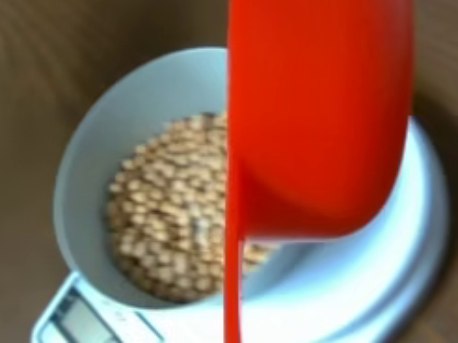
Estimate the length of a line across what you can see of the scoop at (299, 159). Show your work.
Physical span ≈ 2.8 cm
Opposite edges: (228, 159), (399, 161)
Span in pixels = √((399 − 228)² + (161 − 159)²) = 171 px
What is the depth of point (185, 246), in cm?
27.7
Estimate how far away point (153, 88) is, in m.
0.285
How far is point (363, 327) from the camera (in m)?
0.259
